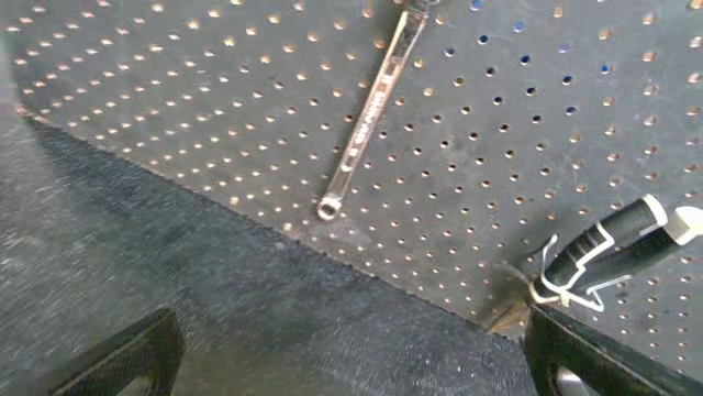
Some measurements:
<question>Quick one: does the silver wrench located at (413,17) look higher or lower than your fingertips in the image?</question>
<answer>In the image, the silver wrench located at (413,17) appears higher than the fingertips.</answer>
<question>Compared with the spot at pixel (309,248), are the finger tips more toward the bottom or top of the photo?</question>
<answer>The finger tips are nearer the bottom of the photo than the spot at pixel (309,248).</answer>
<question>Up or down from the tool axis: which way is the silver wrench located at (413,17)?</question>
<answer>Move the gripper up.</answer>
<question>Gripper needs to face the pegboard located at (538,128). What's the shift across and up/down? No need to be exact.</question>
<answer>Correction is 0.11 m right and 0.02 m up.</answer>
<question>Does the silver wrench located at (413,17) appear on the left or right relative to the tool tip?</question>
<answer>right</answer>
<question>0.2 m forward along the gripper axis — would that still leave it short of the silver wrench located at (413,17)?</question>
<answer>Nope.</answer>
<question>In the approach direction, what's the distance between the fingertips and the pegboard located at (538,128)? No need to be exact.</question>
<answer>That'd be 0.15 m.</answer>
